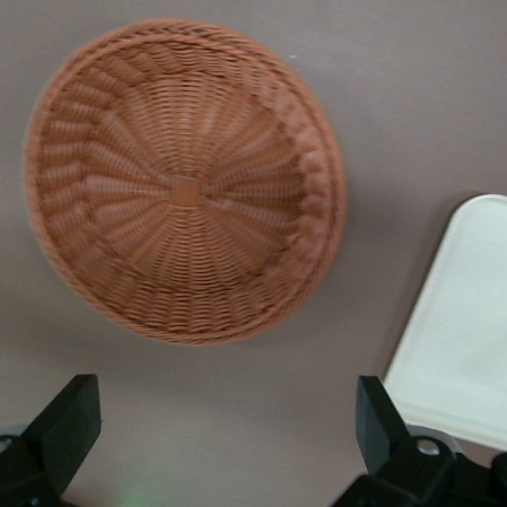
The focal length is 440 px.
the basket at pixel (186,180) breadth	28.7 cm
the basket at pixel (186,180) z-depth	42.6 cm
